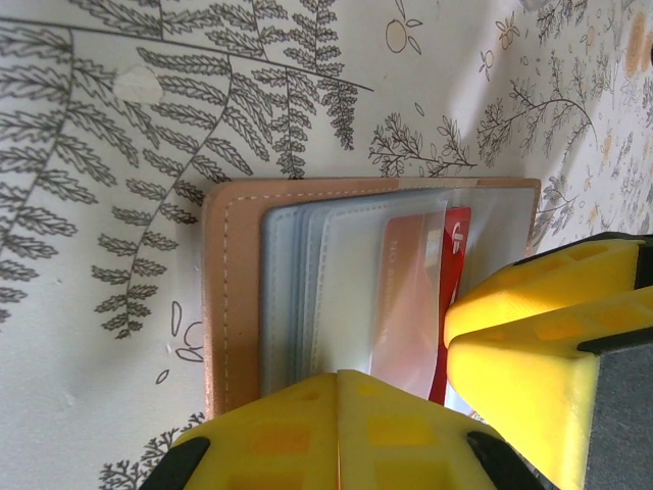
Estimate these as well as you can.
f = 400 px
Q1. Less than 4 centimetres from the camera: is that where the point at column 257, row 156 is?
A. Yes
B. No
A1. B

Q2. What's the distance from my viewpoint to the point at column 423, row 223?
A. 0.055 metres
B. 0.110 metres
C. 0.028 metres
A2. B

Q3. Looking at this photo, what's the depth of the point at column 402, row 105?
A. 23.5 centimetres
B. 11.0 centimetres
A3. B

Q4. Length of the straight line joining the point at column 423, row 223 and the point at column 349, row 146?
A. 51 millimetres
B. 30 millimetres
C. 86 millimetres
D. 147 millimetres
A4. B

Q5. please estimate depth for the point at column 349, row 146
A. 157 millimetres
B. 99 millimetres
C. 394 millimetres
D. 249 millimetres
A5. B

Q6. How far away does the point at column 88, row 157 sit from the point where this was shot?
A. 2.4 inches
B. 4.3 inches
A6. A

